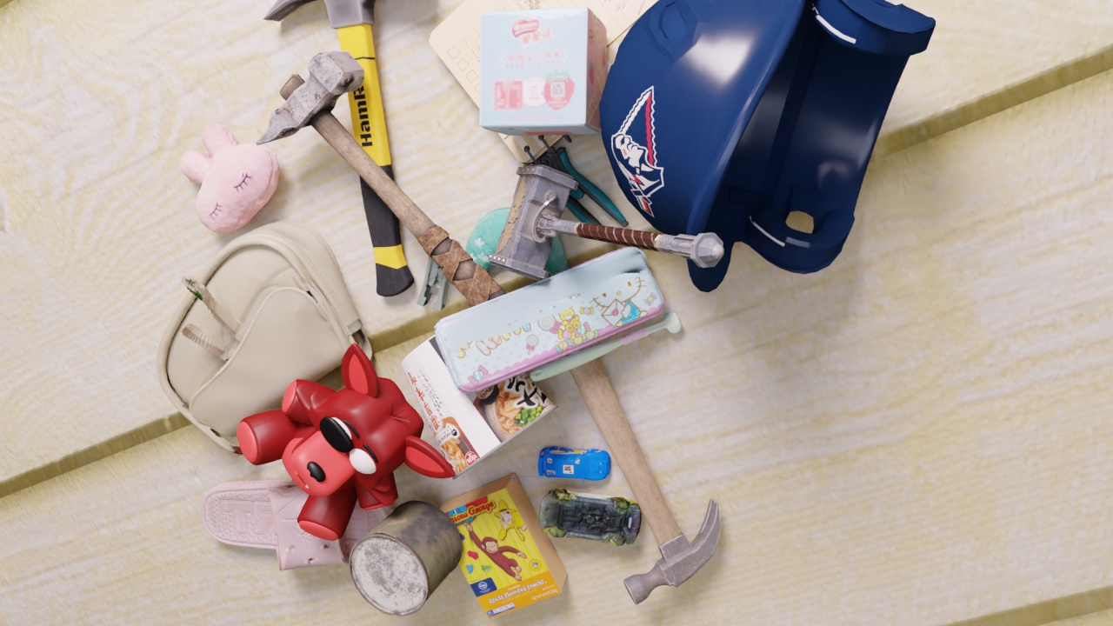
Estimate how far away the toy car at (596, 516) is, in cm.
82.5
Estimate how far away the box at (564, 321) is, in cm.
73.7
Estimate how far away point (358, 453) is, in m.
0.717
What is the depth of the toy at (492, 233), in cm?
78.5
